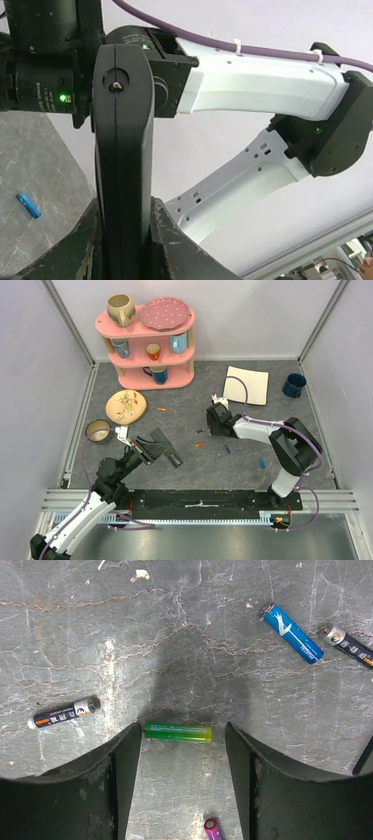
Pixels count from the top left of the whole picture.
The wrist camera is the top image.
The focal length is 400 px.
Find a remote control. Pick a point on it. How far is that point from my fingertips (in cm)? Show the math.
Where the fingertips would meet: at (127, 207), depth: about 14.9 cm
Remote control: at (122, 144), depth: about 8.1 cm
Forward = object depth - fingertip depth = 8.1 - 14.9 = -6.8 cm
Right of the fingertips: about 0.0 cm
Down from the fingertips: about -2.2 cm
Total distance = sqrt(forward^2 + right^2 + down^2) = sqrt((-6.8)^2 + 0.0^2 + (-2.2)^2) = 7.1 cm
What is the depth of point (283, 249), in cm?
86.2
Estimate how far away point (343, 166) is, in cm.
45.8
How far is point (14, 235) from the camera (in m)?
0.490
